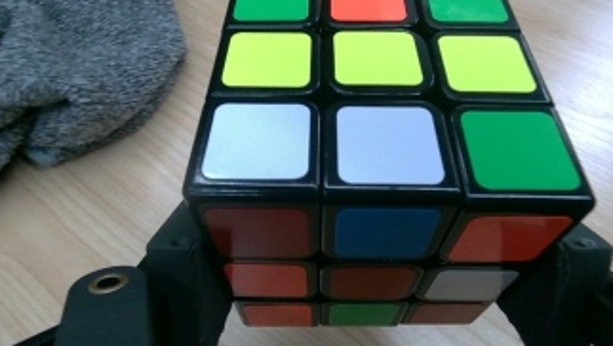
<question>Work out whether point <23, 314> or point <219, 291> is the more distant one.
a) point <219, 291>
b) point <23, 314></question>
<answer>b)</answer>
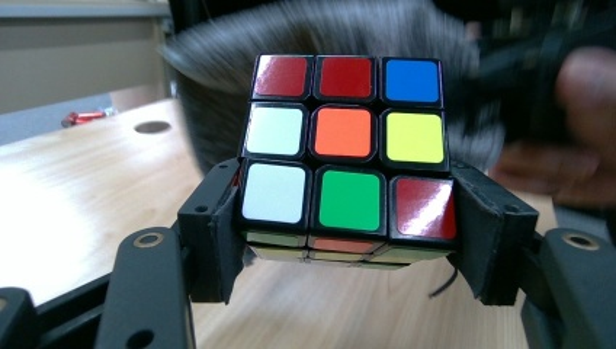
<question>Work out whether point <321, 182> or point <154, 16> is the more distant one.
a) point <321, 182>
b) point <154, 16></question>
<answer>b)</answer>
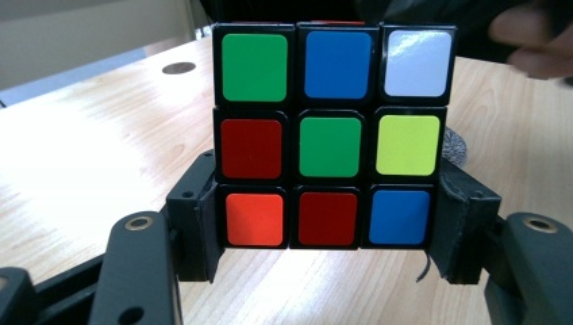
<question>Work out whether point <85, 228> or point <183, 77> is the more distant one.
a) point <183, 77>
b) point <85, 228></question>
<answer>a)</answer>
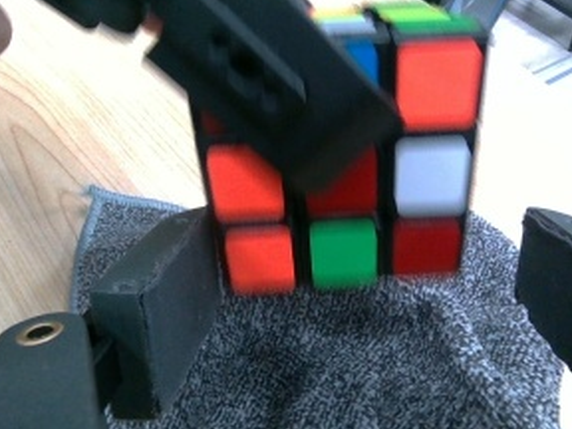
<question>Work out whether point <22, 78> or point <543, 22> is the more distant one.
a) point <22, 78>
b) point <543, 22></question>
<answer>b)</answer>
